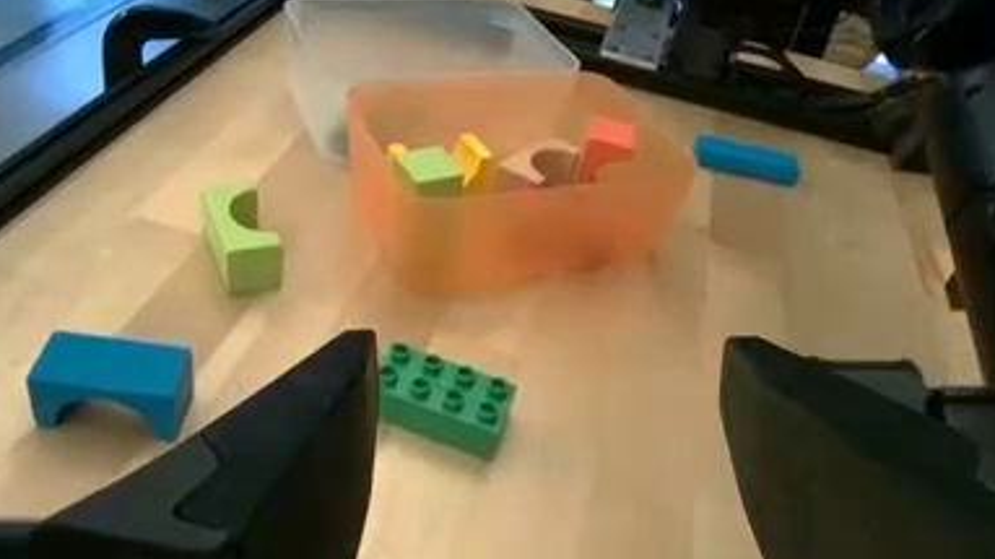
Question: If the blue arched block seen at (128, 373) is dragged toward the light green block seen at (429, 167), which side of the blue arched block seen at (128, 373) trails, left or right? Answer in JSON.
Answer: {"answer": "left"}

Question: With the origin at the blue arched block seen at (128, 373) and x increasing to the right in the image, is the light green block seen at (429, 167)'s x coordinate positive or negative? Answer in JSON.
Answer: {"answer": "positive"}

